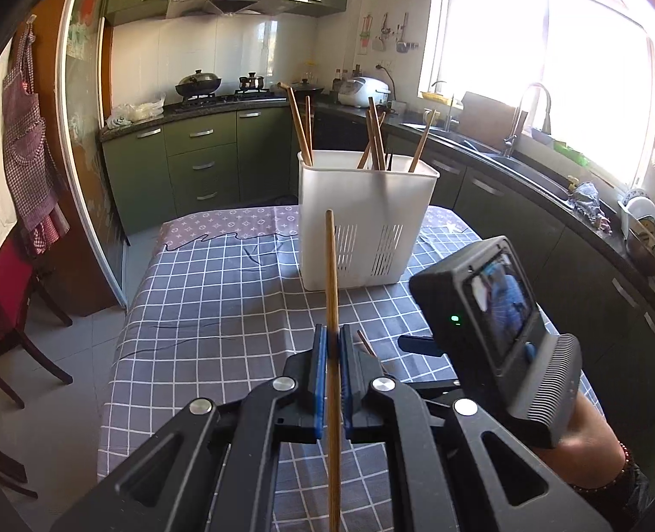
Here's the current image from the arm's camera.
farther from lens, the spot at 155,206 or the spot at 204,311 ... spot at 155,206
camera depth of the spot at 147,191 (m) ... 1.3
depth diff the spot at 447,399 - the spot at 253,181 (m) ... -1.6
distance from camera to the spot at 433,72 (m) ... 1.3
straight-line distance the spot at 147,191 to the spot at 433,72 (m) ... 2.0
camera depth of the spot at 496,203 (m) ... 0.7
